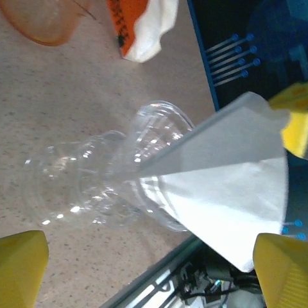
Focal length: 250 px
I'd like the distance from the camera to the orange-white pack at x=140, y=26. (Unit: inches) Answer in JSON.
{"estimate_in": 16.0}
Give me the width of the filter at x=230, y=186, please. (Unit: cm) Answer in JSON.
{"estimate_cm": 8.3}
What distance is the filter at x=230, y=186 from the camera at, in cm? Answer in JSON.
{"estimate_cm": 17.1}
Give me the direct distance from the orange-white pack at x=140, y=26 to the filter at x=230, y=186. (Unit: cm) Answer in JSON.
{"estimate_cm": 33.7}
